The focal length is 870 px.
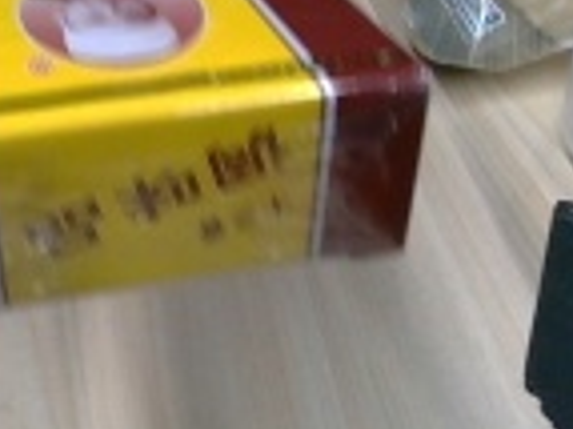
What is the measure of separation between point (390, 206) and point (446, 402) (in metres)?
0.114

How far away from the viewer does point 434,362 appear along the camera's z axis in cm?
22.0

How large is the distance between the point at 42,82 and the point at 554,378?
66mm

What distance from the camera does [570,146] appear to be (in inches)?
10.49

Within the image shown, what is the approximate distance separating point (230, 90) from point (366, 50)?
18 millimetres

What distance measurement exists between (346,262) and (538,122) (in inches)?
3.26

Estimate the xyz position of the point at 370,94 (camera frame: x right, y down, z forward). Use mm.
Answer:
(9, -14, 103)

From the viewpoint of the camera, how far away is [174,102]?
0.098 m

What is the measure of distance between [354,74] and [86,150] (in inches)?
1.26

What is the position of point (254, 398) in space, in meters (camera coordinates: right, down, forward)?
(-0.008, 0.043, 0.209)

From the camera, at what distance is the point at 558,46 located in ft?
0.943

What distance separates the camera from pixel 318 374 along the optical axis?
215 mm

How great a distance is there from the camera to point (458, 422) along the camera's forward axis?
210 mm

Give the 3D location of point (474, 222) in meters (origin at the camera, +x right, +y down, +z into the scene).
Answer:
(0.049, 0.002, 0.251)

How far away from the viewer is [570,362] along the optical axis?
0.324ft

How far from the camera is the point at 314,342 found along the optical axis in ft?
0.726

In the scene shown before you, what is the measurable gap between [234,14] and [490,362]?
0.133m

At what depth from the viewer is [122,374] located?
0.689 feet
